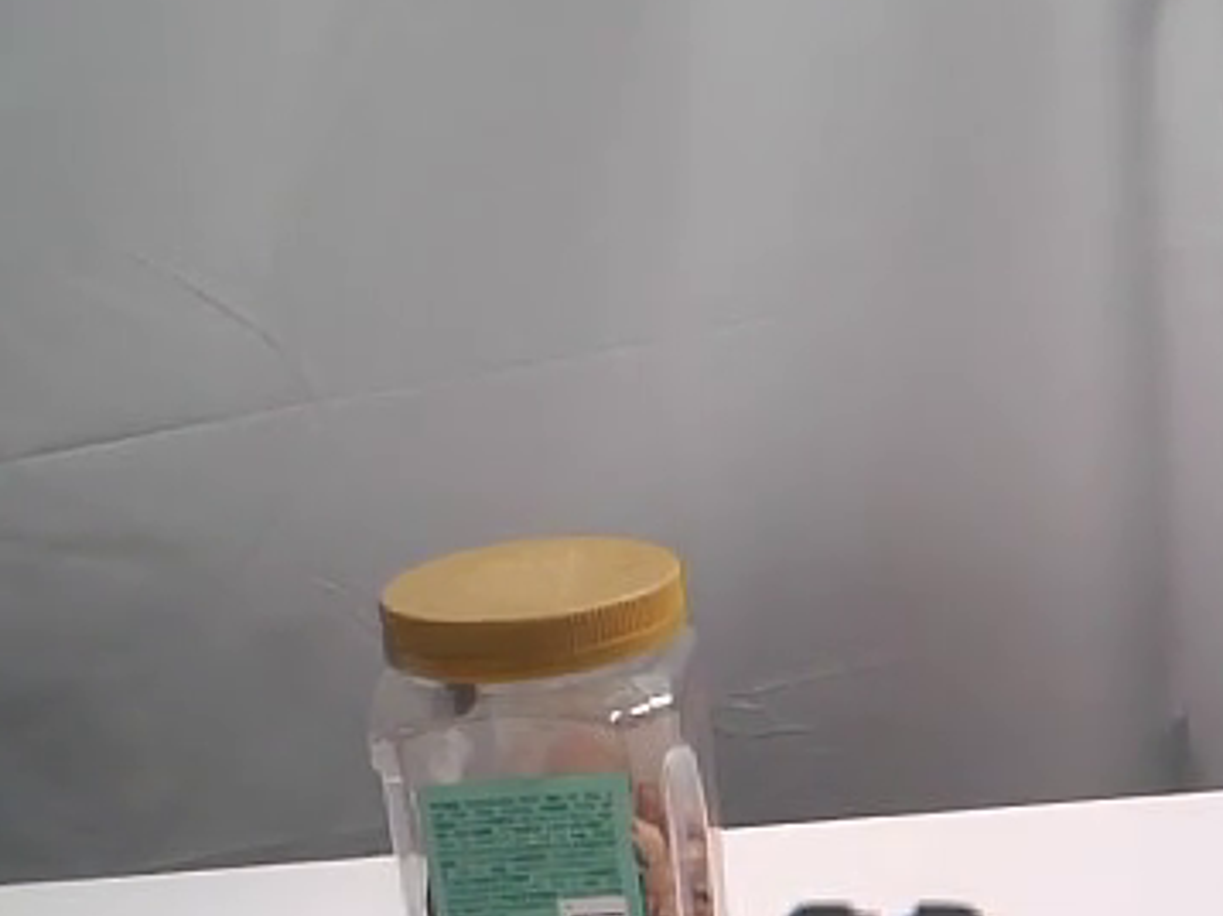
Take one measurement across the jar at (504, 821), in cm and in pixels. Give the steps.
Real size ≈ 10.4 cm
Edge pixels: (391, 833), (710, 801)
Apparent size = √((710 - 391)² + (833 - 801)²) = 321 px
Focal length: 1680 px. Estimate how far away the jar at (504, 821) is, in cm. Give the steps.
Depth = focal length × real size / apparent size = 1680 × 10.4 / 321 = 54.4 cm
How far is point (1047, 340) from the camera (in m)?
0.923
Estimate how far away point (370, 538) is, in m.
0.958
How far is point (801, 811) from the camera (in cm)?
100.9
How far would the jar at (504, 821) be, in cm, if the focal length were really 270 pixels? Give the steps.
Depth = focal length × real size / apparent size = 270 × 10.4 / 321 = 8.7 cm
